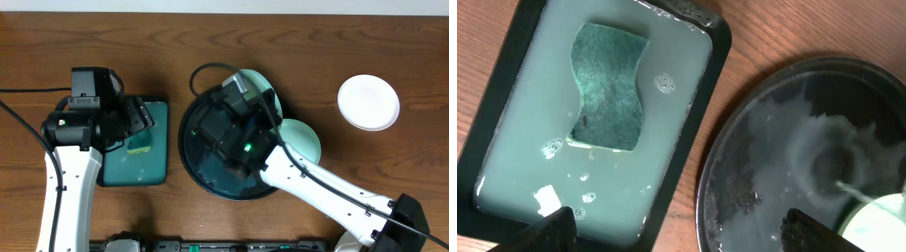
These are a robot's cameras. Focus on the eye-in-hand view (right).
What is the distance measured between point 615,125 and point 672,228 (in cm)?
14.3

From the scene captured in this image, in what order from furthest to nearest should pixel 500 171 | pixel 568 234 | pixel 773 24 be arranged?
pixel 773 24 > pixel 500 171 > pixel 568 234

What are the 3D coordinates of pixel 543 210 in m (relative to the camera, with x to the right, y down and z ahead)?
(-0.142, 0.086, 0.268)

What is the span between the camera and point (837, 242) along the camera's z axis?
0.068 metres

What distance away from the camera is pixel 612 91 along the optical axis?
251 mm

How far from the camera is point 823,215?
35.7cm

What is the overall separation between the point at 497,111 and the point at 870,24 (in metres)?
0.454

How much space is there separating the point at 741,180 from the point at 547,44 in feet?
0.843

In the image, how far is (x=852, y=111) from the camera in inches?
13.91

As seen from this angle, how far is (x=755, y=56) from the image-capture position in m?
0.316

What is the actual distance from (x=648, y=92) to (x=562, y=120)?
91 millimetres

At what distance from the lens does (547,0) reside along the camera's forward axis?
250 mm

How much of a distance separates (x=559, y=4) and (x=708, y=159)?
22.0 cm

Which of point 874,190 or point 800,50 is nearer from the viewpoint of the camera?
point 800,50

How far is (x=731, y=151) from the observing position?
0.315 m

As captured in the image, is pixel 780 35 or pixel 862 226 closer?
pixel 780 35

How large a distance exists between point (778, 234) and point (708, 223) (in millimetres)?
101

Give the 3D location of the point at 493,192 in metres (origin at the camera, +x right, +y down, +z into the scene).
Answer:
(-0.183, 0.066, 0.255)

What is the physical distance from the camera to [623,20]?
0.883ft

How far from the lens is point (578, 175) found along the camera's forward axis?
273 millimetres

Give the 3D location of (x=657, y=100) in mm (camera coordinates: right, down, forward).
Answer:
(-26, -28, 285)

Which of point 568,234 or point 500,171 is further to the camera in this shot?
point 500,171

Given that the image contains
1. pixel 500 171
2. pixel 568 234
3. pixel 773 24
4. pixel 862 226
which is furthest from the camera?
pixel 862 226
